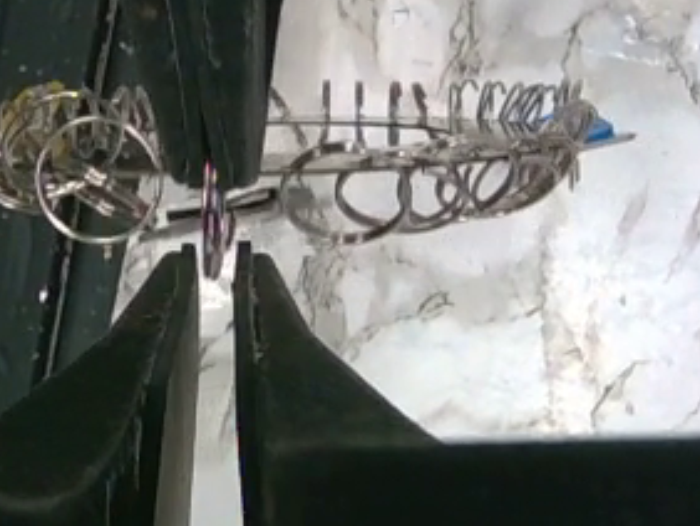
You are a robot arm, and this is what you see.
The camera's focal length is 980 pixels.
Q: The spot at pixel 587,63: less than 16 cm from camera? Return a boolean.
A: false
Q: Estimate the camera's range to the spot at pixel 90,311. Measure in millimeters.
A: Roughly 401 mm from the viewpoint.
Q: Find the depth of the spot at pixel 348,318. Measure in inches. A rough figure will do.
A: About 15 in from the camera.
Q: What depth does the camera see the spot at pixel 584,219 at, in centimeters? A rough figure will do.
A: Approximately 36 cm.
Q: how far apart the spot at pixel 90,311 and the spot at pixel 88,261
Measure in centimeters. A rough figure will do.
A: 2 cm or so.
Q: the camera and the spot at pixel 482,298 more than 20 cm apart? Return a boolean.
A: true
